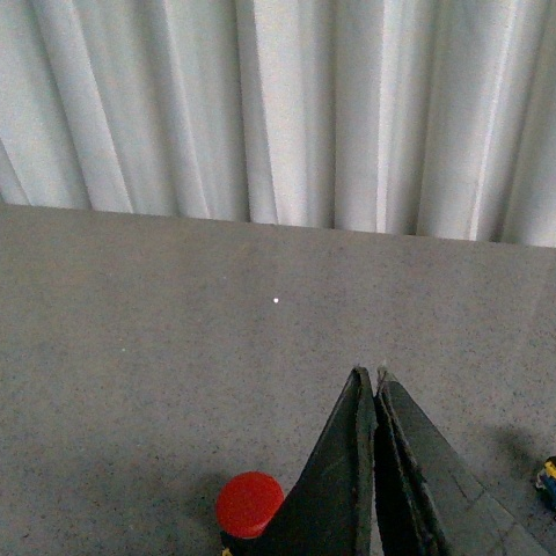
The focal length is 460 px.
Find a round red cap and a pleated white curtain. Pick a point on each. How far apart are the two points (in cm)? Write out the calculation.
Round red cap: at (248, 504), depth ≈ 25.6 cm
Pleated white curtain: at (329, 105), depth ≈ 65.2 cm
Gap in the image plane ≈ 37.8 cm
Depth gap = 65.2 − 25.6 = 39.6 cm
Total distance = √(gap in the image plane² + depth gap²) = √(37.8² + 39.6²) = 54.7 cm
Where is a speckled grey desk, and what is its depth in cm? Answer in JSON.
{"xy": [131, 336], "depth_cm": 49.7}
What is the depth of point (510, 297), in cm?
57.1
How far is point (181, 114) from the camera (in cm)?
65.4
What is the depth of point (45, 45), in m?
0.628
